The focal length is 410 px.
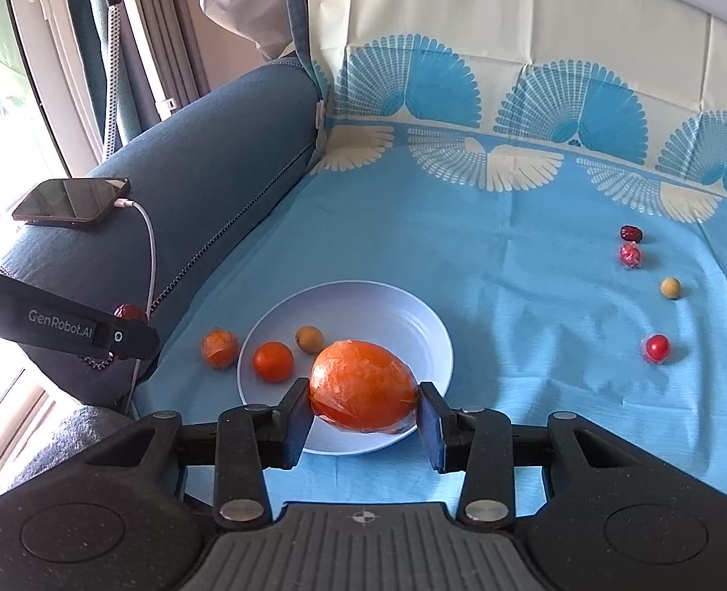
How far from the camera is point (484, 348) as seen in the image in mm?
392

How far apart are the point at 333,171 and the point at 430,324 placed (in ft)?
1.243

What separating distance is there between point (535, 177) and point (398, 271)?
0.293 metres

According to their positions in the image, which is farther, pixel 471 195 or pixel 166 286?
pixel 471 195

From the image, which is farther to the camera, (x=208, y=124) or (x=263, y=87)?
(x=263, y=87)

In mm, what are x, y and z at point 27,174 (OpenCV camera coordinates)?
(-1514, -541, 1354)

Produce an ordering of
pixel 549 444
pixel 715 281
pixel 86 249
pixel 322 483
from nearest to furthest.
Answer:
1. pixel 549 444
2. pixel 322 483
3. pixel 86 249
4. pixel 715 281

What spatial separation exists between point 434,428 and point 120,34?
97.0 cm

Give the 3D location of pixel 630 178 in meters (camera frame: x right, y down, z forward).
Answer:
(0.439, -0.191, 0.562)

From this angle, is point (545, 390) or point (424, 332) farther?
point (424, 332)

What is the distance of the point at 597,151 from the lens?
1.947 feet

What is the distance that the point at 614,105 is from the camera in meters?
0.538

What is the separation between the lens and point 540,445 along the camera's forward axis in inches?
3.39

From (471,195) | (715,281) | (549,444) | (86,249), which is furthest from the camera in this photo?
(471,195)

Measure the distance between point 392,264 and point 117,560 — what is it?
0.465 m

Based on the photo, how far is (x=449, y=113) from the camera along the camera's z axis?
25.73 inches

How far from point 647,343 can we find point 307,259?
398 millimetres

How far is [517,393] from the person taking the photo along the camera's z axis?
0.340 m

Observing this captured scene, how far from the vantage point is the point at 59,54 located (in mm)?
749

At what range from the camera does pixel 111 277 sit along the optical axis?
1.175ft

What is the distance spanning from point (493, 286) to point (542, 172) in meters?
0.273

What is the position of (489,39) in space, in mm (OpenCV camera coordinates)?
(204, -414, 558)

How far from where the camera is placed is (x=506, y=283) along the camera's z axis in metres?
0.452
